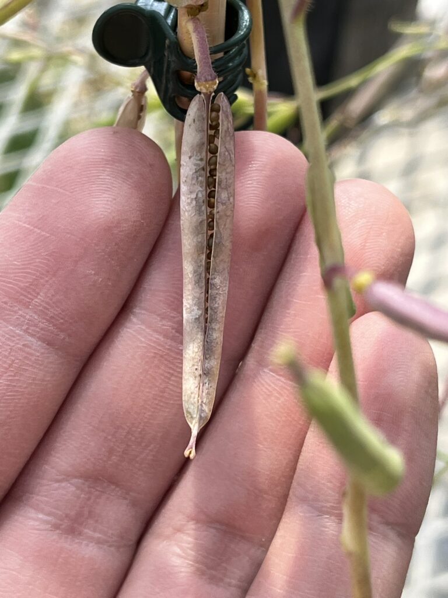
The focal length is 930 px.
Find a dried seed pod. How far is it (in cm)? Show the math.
Position in the image: (195, 258)
Edge pixels: (192, 455), (207, 100)
Apparent size = sqrt((207 - 192)^2 + (455 - 100)^2) = 355 px
Actual size: about 5.4 cm
Distance = focal length * actual size / apparent size = 930 * 5.4 / 355 = 14.1 cm
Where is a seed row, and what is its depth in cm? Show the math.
Position in the image: (210, 190)
Edge pixels: (205, 324), (214, 103)
Apparent size = sqrt((214 - 205)^2 + (324 - 103)^2) = 221 px
Actual size: about 3.4 cm
Distance = focal length * actual size / apparent size = 930 * 3.4 / 221 = 14.3 cm
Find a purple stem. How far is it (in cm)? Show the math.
Position in the image: (202, 56)
Edge pixels: (194, 17), (209, 92)
Apparent size = sqrt((209 - 194)^2 + (92 - 17)^2) = 76 px
Actual size: about 1.1 cm
Distance = focal length * actual size / apparent size = 930 * 1.1 / 76 = 13.5 cm
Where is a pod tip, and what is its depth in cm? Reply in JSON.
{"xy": [192, 442], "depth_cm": 14.1}
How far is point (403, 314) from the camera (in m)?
0.096
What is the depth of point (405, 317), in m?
0.096
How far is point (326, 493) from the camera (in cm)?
15.4
